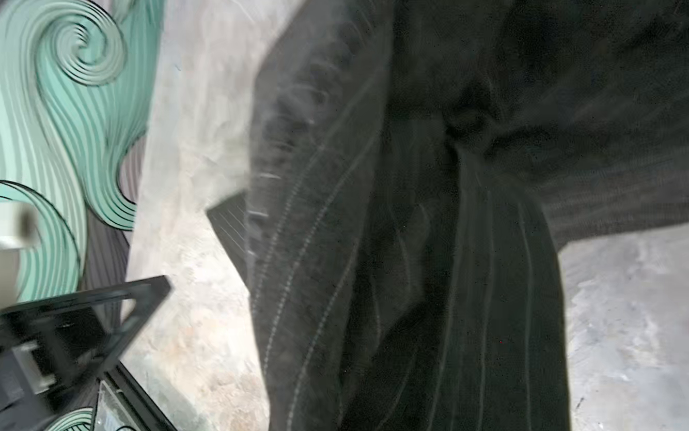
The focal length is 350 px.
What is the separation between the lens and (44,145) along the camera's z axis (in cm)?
47.4

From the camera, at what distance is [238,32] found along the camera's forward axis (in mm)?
411

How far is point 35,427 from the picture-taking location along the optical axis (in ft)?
0.568

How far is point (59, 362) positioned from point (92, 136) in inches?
18.43

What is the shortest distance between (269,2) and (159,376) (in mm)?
503

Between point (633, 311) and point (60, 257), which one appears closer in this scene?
point (633, 311)

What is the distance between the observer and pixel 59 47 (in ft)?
1.508

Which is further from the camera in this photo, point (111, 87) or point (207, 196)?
point (111, 87)

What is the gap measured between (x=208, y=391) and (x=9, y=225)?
1.031 feet

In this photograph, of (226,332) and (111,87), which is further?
(111,87)

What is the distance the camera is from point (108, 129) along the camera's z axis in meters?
0.542

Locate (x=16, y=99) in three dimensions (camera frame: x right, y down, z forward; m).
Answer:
(-0.463, -0.153, 0.433)

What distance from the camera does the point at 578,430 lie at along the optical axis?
249mm

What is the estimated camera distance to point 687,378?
22.4cm

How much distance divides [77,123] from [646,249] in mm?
681

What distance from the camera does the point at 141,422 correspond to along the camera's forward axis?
0.516 metres

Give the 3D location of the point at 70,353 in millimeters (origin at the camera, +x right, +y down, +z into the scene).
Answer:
(-161, 76, 191)

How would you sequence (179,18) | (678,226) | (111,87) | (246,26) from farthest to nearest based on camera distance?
1. (111,87)
2. (179,18)
3. (246,26)
4. (678,226)

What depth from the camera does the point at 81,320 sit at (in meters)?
0.203

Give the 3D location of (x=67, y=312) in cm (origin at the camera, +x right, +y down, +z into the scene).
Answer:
(-17.0, 5.6, 19.9)

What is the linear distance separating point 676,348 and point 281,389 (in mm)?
249

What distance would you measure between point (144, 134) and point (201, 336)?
316 mm

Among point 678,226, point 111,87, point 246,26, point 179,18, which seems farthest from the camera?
point 111,87
